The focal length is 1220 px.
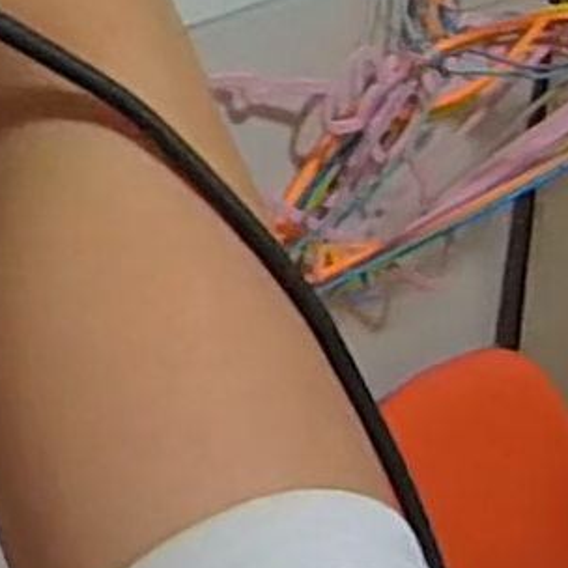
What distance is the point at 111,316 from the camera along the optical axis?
24.1cm

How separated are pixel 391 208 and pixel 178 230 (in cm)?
80.5

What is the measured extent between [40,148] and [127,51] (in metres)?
0.028

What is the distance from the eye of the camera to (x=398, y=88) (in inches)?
36.33

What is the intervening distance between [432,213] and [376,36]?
5.62 inches

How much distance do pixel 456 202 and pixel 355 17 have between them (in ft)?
0.537

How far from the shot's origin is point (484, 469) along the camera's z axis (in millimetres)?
1370

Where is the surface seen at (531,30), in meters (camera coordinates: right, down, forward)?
(0.195, -0.199, 0.977)

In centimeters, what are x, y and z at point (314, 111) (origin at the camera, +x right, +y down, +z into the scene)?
(2.3, -12.7, 91.2)

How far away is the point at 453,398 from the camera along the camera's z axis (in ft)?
4.472

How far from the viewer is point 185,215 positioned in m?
0.251

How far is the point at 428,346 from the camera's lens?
1.394m

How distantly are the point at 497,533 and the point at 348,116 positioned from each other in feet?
2.110

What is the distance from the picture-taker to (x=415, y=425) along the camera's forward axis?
1399 millimetres

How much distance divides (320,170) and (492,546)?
0.642 meters

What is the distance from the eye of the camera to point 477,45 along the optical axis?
103.2 centimetres

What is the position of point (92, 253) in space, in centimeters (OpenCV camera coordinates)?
(-3.8, -0.6, 24.4)

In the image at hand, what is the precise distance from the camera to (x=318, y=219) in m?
0.939
